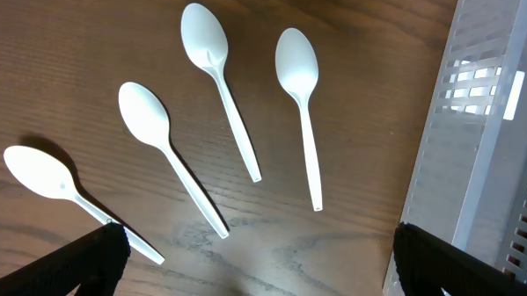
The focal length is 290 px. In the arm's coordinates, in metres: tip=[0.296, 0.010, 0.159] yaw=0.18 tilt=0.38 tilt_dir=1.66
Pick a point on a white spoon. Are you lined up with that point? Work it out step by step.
White spoon: pixel (295, 55)
Where the gripper would land: (249, 159)
Gap right in the picture ≈ 0.040 m
Gap up in the picture ≈ 0.094 m
Picture right, in the arm's axes = (cos(yaw), sin(yaw)) = (cos(0.18), sin(0.18)) = (0.984, 0.179)
Picture up, in the arm's axes = (-sin(yaw), cos(yaw)) = (-0.179, 0.984)
Move = gap right × picture right + gap up × picture up = 0.040 × (0.984, 0.179) + 0.094 × (-0.179, 0.984) = (0.023, 0.100) m
New position = tip + move = (0.296, 0.010) + (0.023, 0.100) = (0.319, 0.110) m
Length of the move = √(0.023² + 0.100²) = 0.103 m
Lined up (within 0.02 m)? 0.103 ≥ 0.02, so no
